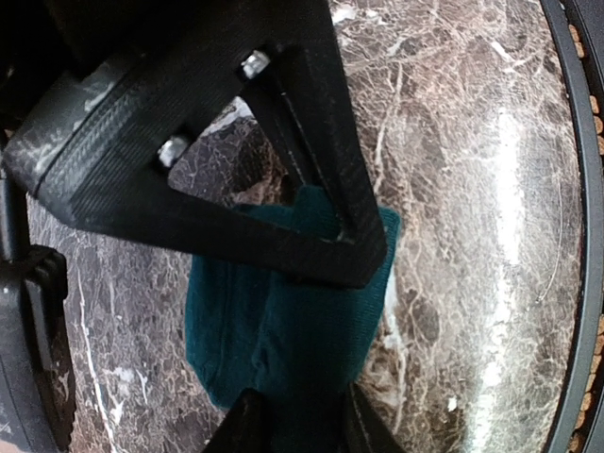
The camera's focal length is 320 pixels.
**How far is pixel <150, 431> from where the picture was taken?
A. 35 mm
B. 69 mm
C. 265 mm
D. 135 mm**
D

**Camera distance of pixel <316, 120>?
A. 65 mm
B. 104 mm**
A

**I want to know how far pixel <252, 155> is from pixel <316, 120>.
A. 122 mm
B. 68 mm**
B

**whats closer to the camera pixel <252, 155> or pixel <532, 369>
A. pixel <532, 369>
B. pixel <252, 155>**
A

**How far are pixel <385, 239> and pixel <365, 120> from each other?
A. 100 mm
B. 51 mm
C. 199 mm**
B

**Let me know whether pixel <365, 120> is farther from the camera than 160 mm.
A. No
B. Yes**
A

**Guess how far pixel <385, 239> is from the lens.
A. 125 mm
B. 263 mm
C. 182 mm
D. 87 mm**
D

